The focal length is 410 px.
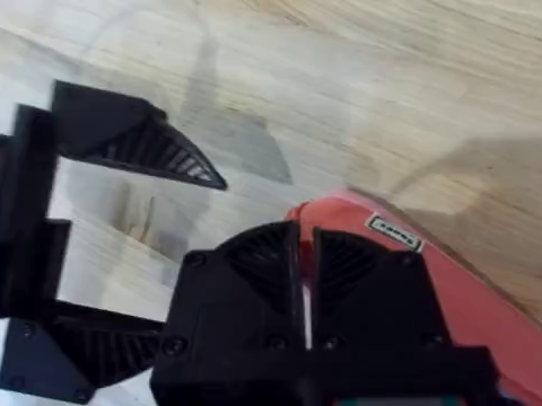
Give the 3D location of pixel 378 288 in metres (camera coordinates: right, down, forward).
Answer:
(0.034, 0.027, 0.130)

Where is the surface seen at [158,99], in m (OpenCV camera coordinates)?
(-0.102, -0.095, 0.386)

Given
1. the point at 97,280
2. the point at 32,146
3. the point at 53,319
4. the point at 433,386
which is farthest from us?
the point at 97,280

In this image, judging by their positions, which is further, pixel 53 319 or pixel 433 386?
pixel 53 319

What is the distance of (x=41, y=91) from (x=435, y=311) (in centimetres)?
46.1

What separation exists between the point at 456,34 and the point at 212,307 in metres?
0.260

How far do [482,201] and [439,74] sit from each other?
94 millimetres

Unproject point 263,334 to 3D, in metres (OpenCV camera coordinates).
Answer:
(-0.002, 0.037, 0.117)

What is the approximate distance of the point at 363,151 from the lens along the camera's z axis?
30.8 cm

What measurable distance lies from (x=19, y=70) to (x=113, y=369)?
367mm

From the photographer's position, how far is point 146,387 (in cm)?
39.4

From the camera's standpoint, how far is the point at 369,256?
0.490 ft

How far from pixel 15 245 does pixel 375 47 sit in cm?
26.6

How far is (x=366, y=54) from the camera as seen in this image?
0.307 m

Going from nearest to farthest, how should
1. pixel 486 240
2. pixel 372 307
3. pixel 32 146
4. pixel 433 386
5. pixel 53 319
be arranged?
pixel 433 386
pixel 372 307
pixel 32 146
pixel 53 319
pixel 486 240

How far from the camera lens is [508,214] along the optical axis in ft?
0.877

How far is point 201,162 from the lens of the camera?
0.249 metres

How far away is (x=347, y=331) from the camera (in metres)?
0.115

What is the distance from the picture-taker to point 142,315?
396mm

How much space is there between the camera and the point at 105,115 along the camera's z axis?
231mm

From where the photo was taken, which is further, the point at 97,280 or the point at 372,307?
the point at 97,280

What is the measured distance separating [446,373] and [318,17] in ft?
0.961

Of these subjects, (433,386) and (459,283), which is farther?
(459,283)
